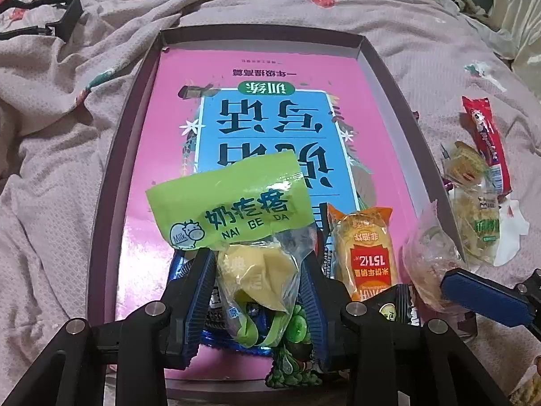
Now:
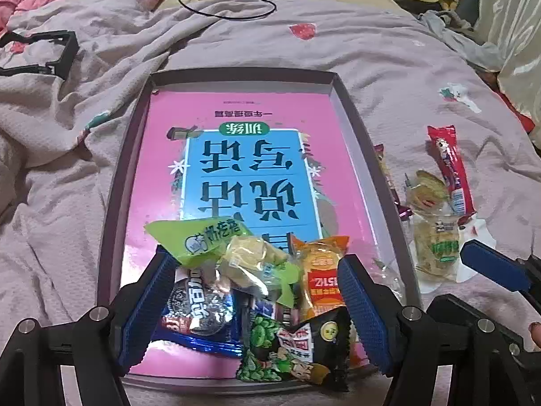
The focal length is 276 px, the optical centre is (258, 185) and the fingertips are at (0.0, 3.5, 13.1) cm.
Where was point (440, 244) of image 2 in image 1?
[483, 222]
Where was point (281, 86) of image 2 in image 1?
[304, 46]
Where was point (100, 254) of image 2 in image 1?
[94, 228]
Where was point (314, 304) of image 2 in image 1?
[358, 288]
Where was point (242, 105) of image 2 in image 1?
[263, 65]
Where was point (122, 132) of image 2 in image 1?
[126, 91]
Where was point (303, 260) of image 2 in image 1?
[344, 234]
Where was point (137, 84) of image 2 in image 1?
[145, 41]
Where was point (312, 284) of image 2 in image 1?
[356, 263]
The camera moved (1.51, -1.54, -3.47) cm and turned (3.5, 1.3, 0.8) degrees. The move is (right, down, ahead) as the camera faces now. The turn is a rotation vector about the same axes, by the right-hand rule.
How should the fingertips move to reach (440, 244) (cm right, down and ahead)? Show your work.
Same point in image 1: (483, 222)
Lens distortion: too large to triangulate
Depth by eye ≈ 19.9 cm
Right of the camera ≈ 15.9 cm
Down from the camera ≈ 5.1 cm
From the fingertips = (right, down, depth) - fingertips = (15.9, 5.1, 19.9) - (0.0, 3.5, 13.1) = (15.9, 1.6, 6.8) cm
Is that point where the fingertips would close? no
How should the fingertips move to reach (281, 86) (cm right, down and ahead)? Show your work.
Same point in image 1: (304, 46)
Lens distortion: too large to triangulate
Depth by eye ≈ 31.1 cm
Right of the camera ≈ 2.7 cm
Down from the camera ≈ -11.8 cm
From the fingertips = (right, down, depth) - fingertips = (2.7, -11.8, 31.1) - (0.0, 3.5, 13.1) = (2.7, -15.3, 18.0) cm
Is that point where the fingertips would close? no
